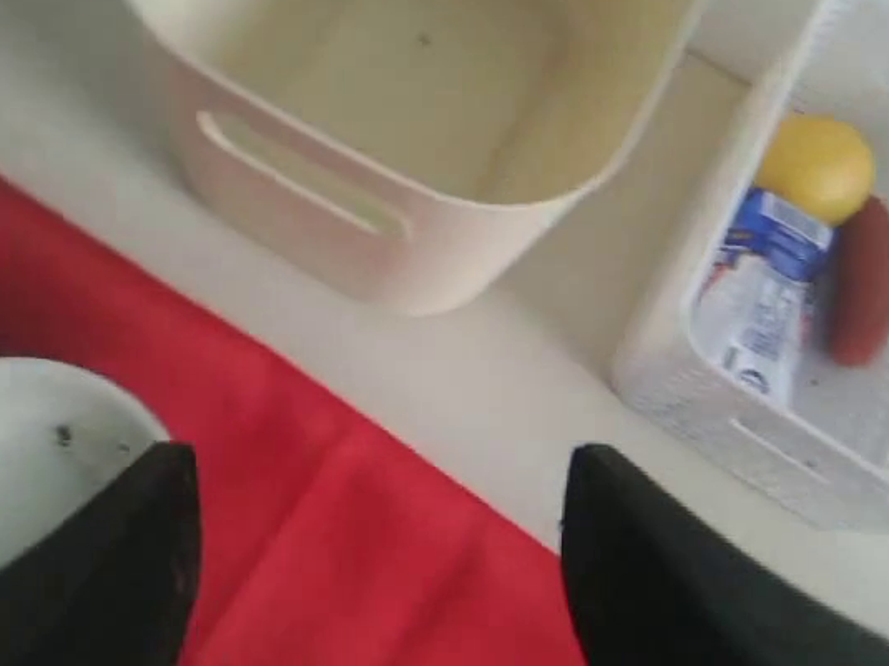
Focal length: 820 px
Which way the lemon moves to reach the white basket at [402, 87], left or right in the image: left.
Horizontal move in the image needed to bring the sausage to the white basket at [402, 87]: left.
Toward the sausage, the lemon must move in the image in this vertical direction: down.
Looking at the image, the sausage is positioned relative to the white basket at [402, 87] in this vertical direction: down.
